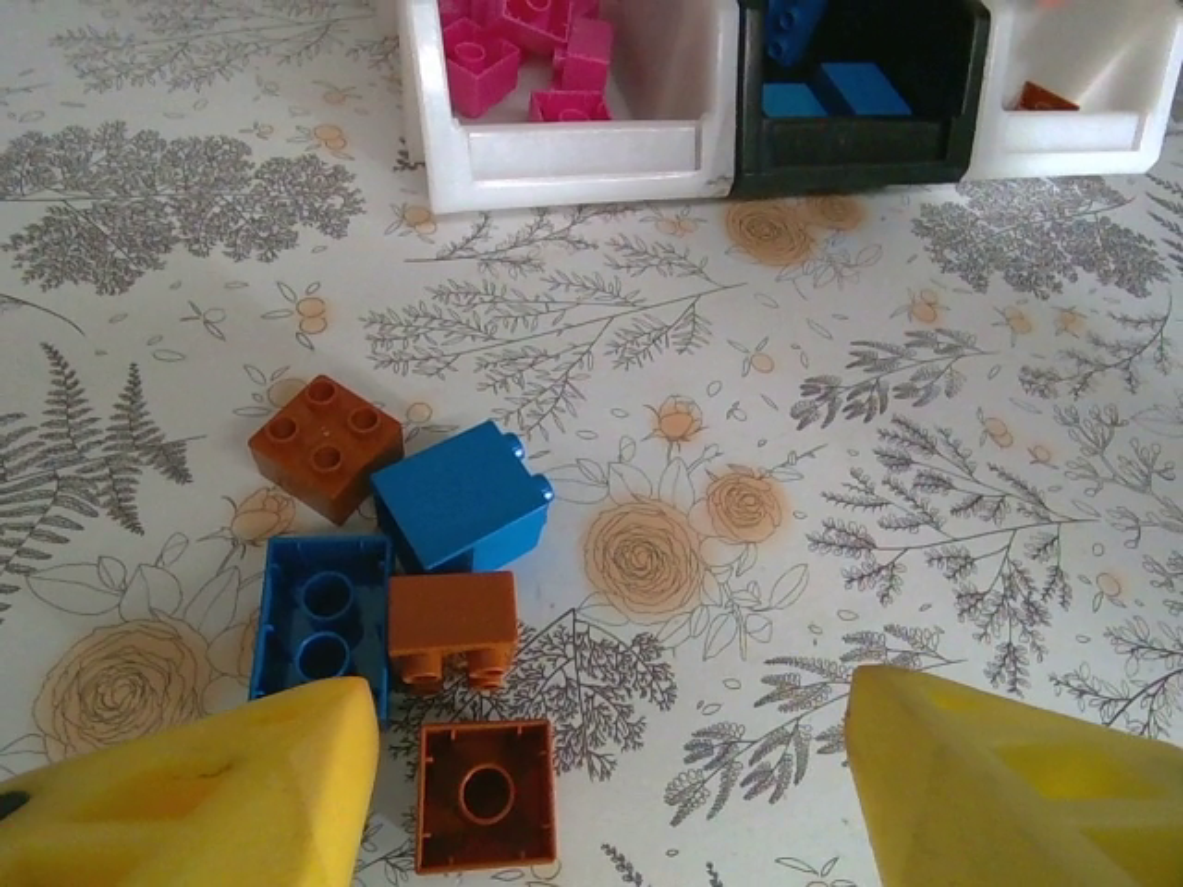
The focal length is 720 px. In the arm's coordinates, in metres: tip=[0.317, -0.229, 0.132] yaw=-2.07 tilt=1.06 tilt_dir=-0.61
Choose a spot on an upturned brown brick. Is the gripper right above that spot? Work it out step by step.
Upturned brown brick: pixel (485, 797)
Where the gripper would land: (535, 805)
Offset right in the image: about -0.011 m
Offset up in the image: about 0.002 m
Image right, in the arm's axes = (cos(yaw), sin(yaw)) = (cos(-2.07), sin(-2.07)) = (-0.479, -0.878)
Image up, in the arm's axes = (-sin(yaw), cos(yaw)) = (0.878, -0.479)
Move = offset right * image right + offset up * image up = -0.011 * (-0.479, -0.878) + 0.002 * (0.878, -0.479) = (0.007, 0.009) m
Target = tip + move = (0.317, -0.229) + (0.007, 0.009) = (0.324, -0.220) m
Distance to move = sqrt(0.007^2 + 0.009^2) = 0.011 m
Lined up (within 0.02 m)? 0.011 < 0.02, so yes
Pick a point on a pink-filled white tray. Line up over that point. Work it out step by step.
Pink-filled white tray: pixel (575, 165)
Where the gripper would land: (535, 805)
Offset right in the image: about 0.004 m
Offset up in the image: about 0.212 m
Image right, in the arm's axes = (cos(yaw), sin(yaw)) = (cos(-2.07), sin(-2.07)) = (-0.479, -0.878)
Image up, in the arm's axes = (-sin(yaw), cos(yaw)) = (0.878, -0.479)
Move = offset right * image right + offset up * image up = 0.004 * (-0.479, -0.878) + 0.212 * (0.878, -0.479) = (0.184, -0.105) m
Target = tip + move = (0.317, -0.229) + (0.184, -0.105) = (0.501, -0.334) m
Distance to move = sqrt(0.184^2 + (-0.105)^2) = 0.212 m
Lined up before the move (within 0.02 m)? 0.212 >= 0.02, so no
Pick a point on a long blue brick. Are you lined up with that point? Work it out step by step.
Long blue brick: pixel (318, 627)
Where the gripper would land: (535, 805)
Offset right in the image: about -0.057 m
Offset up in the image: about 0.040 m
Image right, in the arm's axes = (cos(yaw), sin(yaw)) = (cos(-2.07), sin(-2.07)) = (-0.479, -0.878)
Image up, in the arm's axes = (-sin(yaw), cos(yaw)) = (0.878, -0.479)
Move = offset right * image right + offset up * image up = -0.057 * (-0.479, -0.878) + 0.040 * (0.878, -0.479) = (0.062, 0.031) m
Target = tip + move = (0.317, -0.229) + (0.062, 0.031) = (0.379, -0.198) m
Distance to move = sqrt(0.062^2 + 0.031^2) = 0.069 m
Lined up (within 0.02 m)? 0.069 >= 0.02, so no
